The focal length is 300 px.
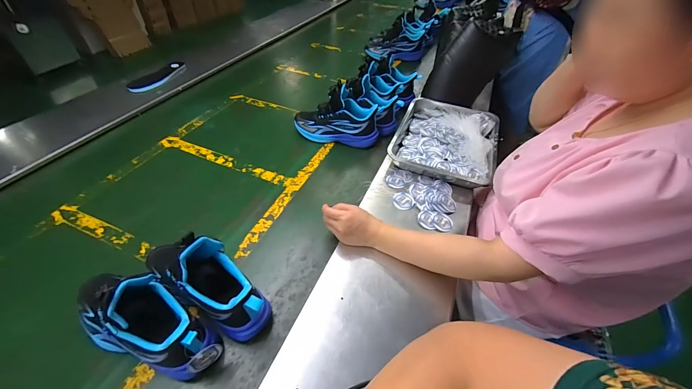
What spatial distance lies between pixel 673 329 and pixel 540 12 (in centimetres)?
96.6

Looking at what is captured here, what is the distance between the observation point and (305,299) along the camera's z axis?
527 millimetres

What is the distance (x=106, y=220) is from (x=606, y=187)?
0.88 metres

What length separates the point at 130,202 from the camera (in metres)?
0.68

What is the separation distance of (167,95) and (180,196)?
18.29 inches

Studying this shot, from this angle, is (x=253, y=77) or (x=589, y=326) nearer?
(x=589, y=326)

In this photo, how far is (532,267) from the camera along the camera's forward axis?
0.42 m

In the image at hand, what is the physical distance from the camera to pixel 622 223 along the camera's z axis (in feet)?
1.14

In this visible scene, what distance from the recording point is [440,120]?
0.85 m

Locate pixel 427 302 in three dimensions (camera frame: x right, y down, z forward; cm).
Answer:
(13.9, 18.4, 50.6)

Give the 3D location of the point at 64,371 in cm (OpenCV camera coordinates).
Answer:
(-42.4, 26.7, 44.5)

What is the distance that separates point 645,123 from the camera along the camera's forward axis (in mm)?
408

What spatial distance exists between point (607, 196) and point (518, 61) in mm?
975

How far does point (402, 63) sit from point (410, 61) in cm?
3.2

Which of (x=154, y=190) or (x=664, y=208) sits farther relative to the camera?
(x=154, y=190)

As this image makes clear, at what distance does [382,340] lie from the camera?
1.546 feet

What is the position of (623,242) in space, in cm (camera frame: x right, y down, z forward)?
(33.7, 5.8, 35.9)

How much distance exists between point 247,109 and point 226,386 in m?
0.79

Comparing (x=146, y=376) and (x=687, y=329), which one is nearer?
(x=146, y=376)

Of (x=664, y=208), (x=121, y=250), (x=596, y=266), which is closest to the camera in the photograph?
(x=664, y=208)

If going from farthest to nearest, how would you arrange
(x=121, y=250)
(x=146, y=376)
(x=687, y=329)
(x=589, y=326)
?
(x=687, y=329) → (x=121, y=250) → (x=589, y=326) → (x=146, y=376)

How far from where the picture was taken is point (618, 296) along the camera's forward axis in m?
0.50

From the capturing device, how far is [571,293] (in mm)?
518
